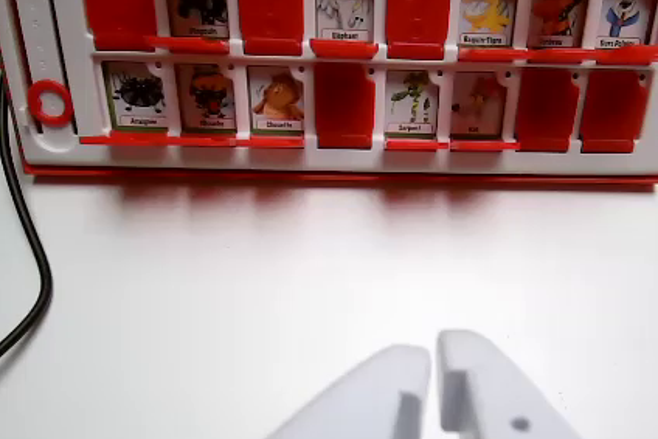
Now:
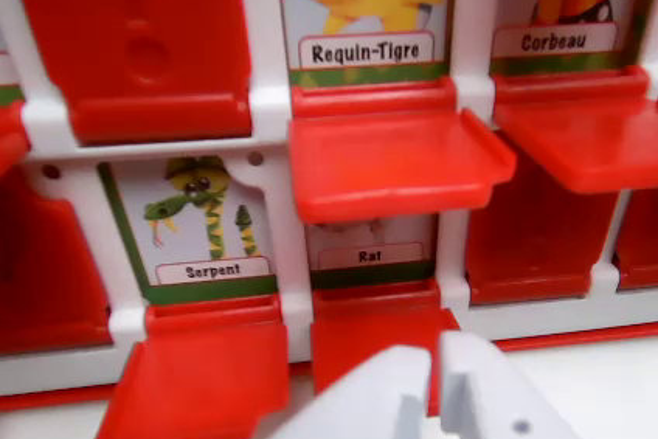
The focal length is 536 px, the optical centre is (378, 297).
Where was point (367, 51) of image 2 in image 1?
[482, 39]
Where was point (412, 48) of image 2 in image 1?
[499, 39]
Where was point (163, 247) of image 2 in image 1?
[393, 114]
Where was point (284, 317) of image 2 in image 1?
[438, 144]
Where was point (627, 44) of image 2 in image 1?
[577, 43]
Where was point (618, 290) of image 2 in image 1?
[581, 151]
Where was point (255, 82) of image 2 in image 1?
[447, 41]
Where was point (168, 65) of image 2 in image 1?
[422, 34]
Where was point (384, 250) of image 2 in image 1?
[479, 126]
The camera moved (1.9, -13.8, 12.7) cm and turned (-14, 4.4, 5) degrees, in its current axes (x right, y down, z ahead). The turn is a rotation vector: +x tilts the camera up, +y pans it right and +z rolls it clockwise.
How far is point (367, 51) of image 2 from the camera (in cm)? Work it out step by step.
Same point in image 1: (482, 39)
Lens distortion: small
Corrected for the turn = (482, 39) rotated by (14, -4.4, -5) degrees = (421, -152)
Parallax in y = -152 - 51 = -203 px
Pixels from centre = -152 - 297 = -449 px
Depth = (focal length * move down - pixels from centre * move ahead) / parallax = (536 * (-13.8) - (-449) * 12.7) / (-203) = (-7396.8 - (-5702.3)) / (-203) = -1694.5 / (-203) = 8.3 cm
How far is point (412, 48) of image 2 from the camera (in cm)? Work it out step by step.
Same point in image 1: (499, 39)
Lens distortion: small
Corrected for the turn = (499, 39) rotated by (14, -4.4, -5) degrees = (440, -152)
Parallax in y = -152 - 48 = -200 px
Pixels from centre = -152 - 297 = -449 px
Depth = (focal length * move down - pixels from centre * move ahead) / parallax = (536 * (-13.8) - (-449) * 12.7) / (-200) = (-7396.8 - (-5702.3)) / (-200) = -1694.5 / (-200) = 8.5 cm
